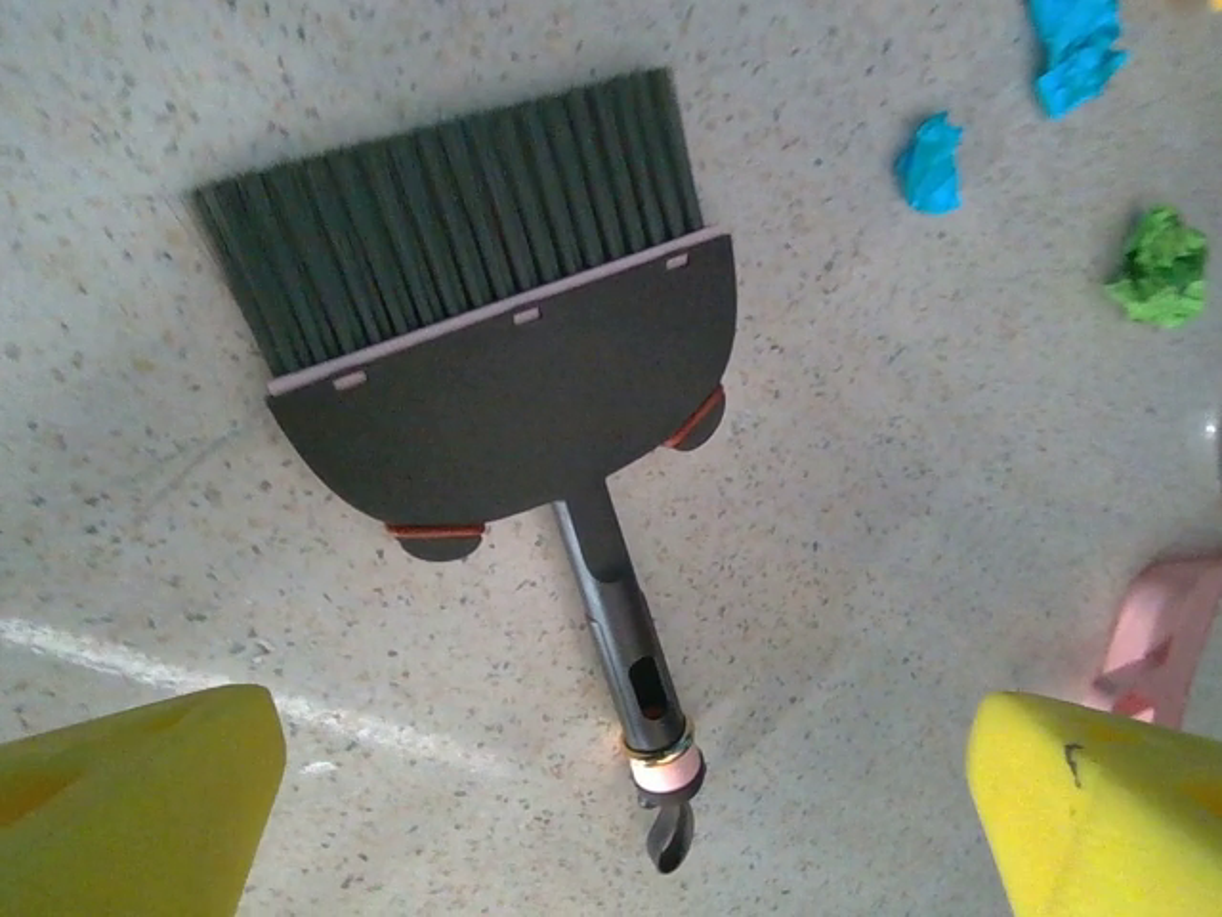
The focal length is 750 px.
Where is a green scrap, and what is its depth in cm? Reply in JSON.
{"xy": [1159, 287], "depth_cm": 34.4}
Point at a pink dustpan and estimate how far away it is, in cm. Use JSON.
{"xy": [1142, 682], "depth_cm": 41.2}
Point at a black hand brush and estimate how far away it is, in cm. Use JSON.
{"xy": [485, 297], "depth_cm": 22.3}
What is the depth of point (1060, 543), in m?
0.406
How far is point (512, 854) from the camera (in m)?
0.290
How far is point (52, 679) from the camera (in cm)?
20.5
